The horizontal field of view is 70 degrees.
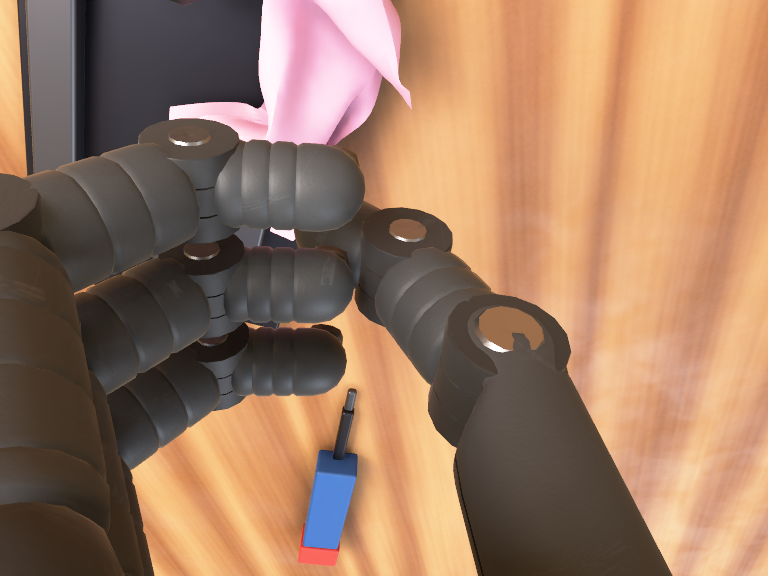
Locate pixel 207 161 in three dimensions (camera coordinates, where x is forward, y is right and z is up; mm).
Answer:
(87, -28, 20)

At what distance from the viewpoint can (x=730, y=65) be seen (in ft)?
0.755

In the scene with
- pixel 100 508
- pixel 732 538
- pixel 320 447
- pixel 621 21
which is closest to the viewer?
pixel 100 508

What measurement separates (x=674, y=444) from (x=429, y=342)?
1.182 ft

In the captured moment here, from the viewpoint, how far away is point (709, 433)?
1.240 ft

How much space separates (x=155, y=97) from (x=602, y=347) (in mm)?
271

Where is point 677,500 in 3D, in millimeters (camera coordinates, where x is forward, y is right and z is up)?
(428, 227, -165)

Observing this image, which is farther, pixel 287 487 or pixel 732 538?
pixel 732 538

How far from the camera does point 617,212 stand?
0.895 feet

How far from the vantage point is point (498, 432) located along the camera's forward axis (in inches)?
3.11

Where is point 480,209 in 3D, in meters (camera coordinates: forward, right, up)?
(0.272, 0.048, 0.039)

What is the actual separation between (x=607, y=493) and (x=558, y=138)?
0.683 feet

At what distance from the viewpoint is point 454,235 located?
0.281 metres

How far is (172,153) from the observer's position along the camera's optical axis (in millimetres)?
87

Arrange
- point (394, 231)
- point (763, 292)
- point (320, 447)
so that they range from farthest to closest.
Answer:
point (320, 447), point (763, 292), point (394, 231)

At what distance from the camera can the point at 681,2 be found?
8.49 inches

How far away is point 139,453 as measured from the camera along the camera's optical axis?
0.105 m

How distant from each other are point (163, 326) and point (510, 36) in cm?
19.0

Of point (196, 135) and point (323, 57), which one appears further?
point (323, 57)

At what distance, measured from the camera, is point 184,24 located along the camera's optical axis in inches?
8.42

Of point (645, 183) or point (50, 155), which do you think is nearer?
point (50, 155)

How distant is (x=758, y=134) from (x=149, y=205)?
268 mm

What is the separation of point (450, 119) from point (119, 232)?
7.50 inches
